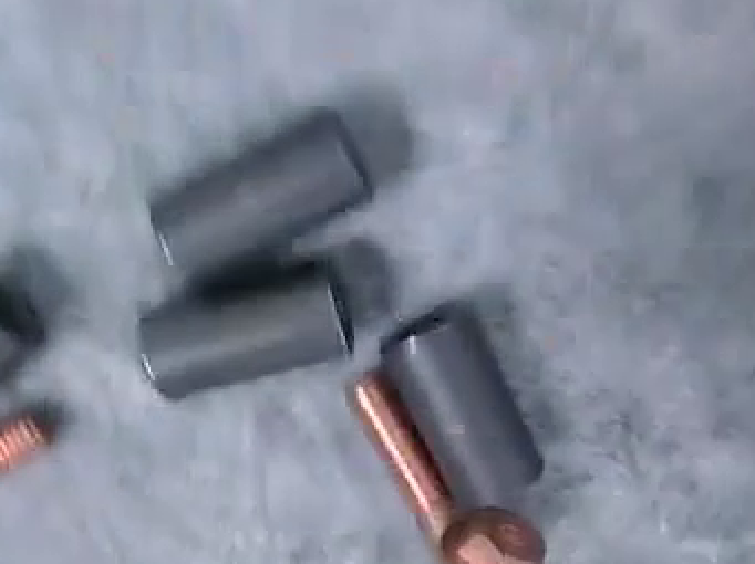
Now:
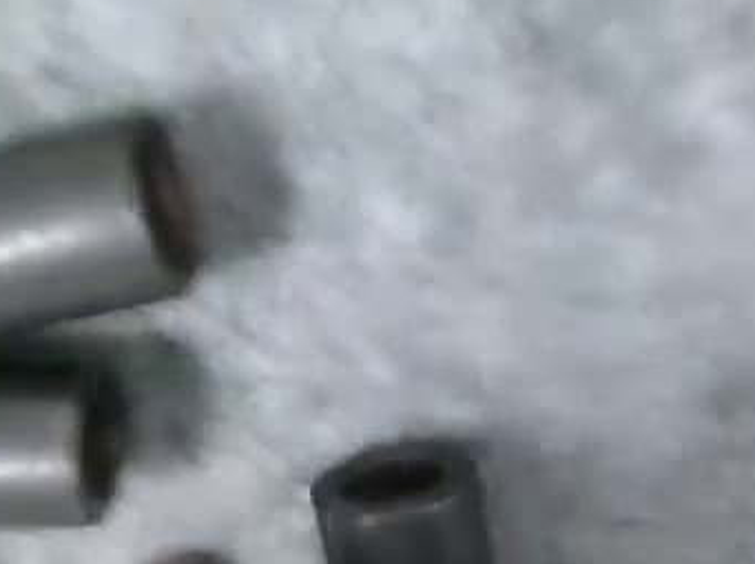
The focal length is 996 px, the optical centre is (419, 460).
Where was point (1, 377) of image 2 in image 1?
[283, 274]
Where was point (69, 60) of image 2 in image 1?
[282, 92]
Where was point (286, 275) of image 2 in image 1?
[423, 185]
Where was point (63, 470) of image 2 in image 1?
[329, 314]
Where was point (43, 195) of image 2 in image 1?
[296, 156]
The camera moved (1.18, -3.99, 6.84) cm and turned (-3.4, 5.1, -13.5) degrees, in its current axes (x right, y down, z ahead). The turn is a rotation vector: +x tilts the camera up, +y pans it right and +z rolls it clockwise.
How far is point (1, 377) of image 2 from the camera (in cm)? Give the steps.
Same point in image 1: (283, 274)
Lens distortion: small
Without the rotation = (283, 274) rotated by (3.4, -5.1, 13.5) degrees = (246, 171)
Parallax in x = 246 − 1 = 245 px
Pixels from centre = 246 − 419 = -173 px
Depth = (focal length × move right − pixels from centre × move ahead) ÷ parallax = (996 × 1.18 − (-173) × 6.84) ÷ 245 = (1175.28 − (-1183.32)) ÷ 245 = 2358.6 ÷ 245 = 9.6 cm
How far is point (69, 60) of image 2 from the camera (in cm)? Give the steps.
Same point in image 1: (282, 92)
Lens distortion: small
Without the rotation = (282, 92) rotated by (3.4, -5.1, 13.5) degrees = (287, -15)
Parallax in x = 287 − 69 = 218 px
Pixels from centre = 287 − 419 = -132 px
Depth = (focal length × move right − pixels from centre × move ahead) ÷ parallax = (996 × 1.18 − (-132) × 6.84) ÷ 218 = (1175.28 − (-902.88)) ÷ 218 = 2078.16 ÷ 218 = 9.5 cm
